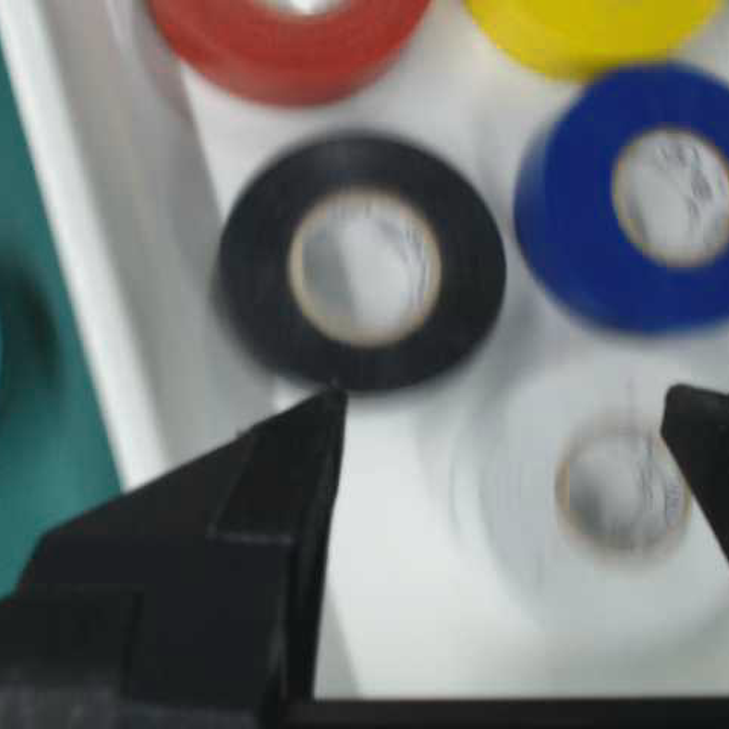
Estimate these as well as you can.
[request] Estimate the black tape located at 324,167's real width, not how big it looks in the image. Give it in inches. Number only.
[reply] 3
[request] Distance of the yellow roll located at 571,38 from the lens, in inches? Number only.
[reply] 10
